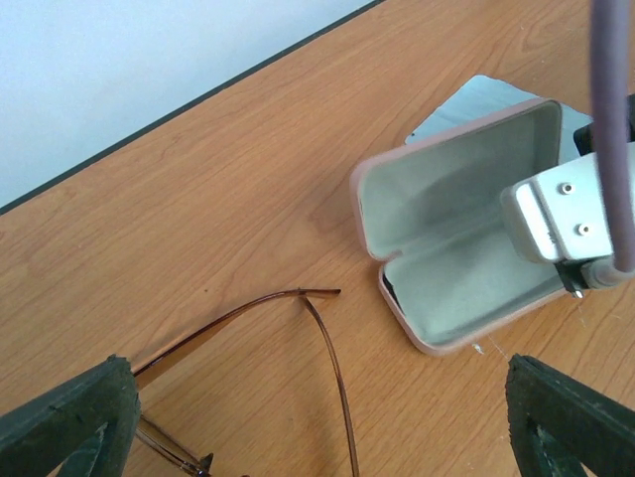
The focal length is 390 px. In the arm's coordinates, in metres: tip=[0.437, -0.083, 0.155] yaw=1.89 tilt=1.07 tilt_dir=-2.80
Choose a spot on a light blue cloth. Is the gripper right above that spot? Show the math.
Light blue cloth: at (483, 94)
Where the gripper would land: (332, 459)
Gap right in the picture ≈ 0.158 m
Gap up in the picture ≈ 0.318 m
Picture right, in the arm's axes = (cos(yaw), sin(yaw)) = (cos(1.89), sin(1.89)) = (-0.314, 0.949)
Picture up, in the arm's axes = (-sin(yaw), cos(yaw)) = (-0.949, -0.314)
Move = gap right * picture right + gap up * picture up = 0.158 * (-0.314, 0.949) + 0.318 * (-0.949, -0.314) = (-0.351, 0.050) m
Target = tip + move = (0.437, -0.083) + (-0.351, 0.050) = (0.086, -0.033) m
Length of the move = sqrt((-0.351)^2 + 0.050^2) = 0.355 m
Lined up (within 0.02 m)? 0.355 >= 0.02, so no
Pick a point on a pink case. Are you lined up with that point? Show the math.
Pink case: at (514, 141)
Where the gripper would land: (332, 459)
Gap right in the picture ≈ 0.126 m
Gap up in the picture ≈ 0.178 m
Picture right, in the arm's axes = (cos(yaw), sin(yaw)) = (cos(1.89), sin(1.89)) = (-0.314, 0.949)
Picture up, in the arm's axes = (-sin(yaw), cos(yaw)) = (-0.949, -0.314)
Move = gap right * picture right + gap up * picture up = 0.126 * (-0.314, 0.949) + 0.178 * (-0.949, -0.314) = (-0.208, 0.064) m
Target = tip + move = (0.437, -0.083) + (-0.208, 0.064) = (0.229, -0.019) m
Length of the move = sqrt((-0.208)^2 + 0.064^2) = 0.218 m
Lined up (within 0.02 m)? 0.218 >= 0.02, so no
